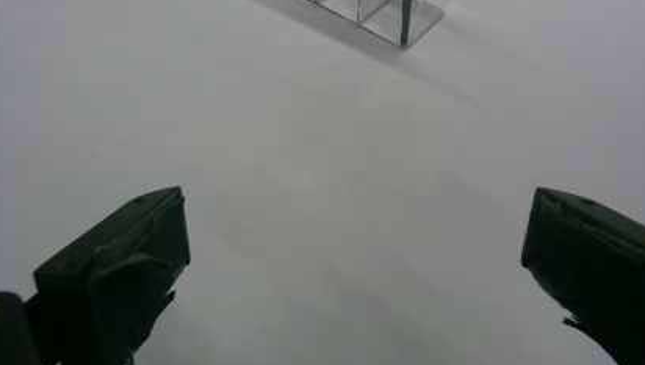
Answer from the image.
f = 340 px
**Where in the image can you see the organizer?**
(382, 13)

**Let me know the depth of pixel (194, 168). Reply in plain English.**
Roughly 200 mm.

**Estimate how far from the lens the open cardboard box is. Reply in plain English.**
I can't see the open cardboard box here.

